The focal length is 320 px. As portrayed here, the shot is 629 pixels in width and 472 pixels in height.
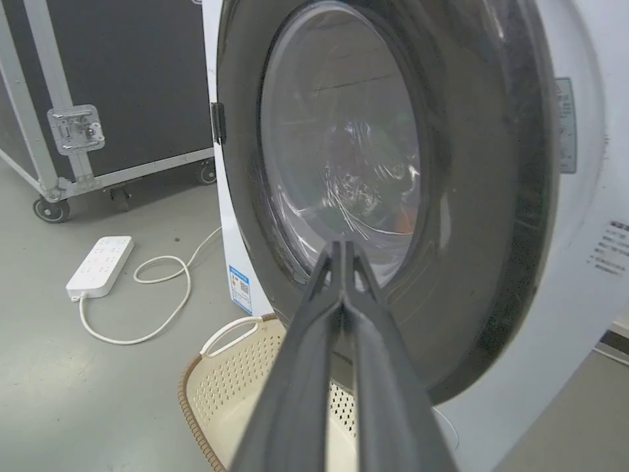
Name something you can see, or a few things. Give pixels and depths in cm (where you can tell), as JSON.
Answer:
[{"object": "door", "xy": [474, 196]}, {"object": "black wheeled case", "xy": [113, 84], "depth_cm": 95.7}]

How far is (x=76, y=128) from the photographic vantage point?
0.931 metres

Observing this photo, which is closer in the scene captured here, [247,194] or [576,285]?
[576,285]

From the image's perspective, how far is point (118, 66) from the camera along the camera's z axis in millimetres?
947

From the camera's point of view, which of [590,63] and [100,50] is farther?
[100,50]

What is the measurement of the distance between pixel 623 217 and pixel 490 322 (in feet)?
0.586

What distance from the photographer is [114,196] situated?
1.164 metres

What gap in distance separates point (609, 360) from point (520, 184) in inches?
35.08

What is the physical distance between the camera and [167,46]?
1019 mm

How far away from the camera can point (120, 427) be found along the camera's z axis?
57.2 centimetres

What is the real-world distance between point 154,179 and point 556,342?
5.048ft

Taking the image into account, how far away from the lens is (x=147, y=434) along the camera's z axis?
0.563m

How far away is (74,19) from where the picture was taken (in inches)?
32.30

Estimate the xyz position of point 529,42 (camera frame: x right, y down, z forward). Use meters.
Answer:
(0.088, -0.079, 0.122)

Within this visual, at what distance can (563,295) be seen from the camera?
0.290 meters

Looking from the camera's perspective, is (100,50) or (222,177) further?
(100,50)

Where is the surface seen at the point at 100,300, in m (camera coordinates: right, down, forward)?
(-0.536, 0.162, 0.831)

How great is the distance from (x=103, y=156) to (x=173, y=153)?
0.763 ft
